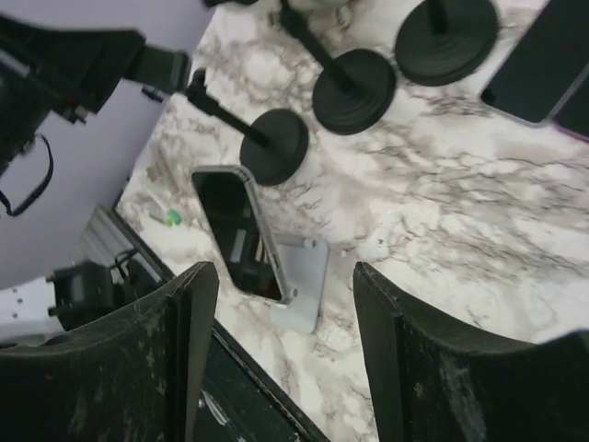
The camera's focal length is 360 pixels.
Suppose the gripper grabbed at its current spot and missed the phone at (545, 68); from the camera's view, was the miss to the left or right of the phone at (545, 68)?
left
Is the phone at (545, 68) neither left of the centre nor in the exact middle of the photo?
yes
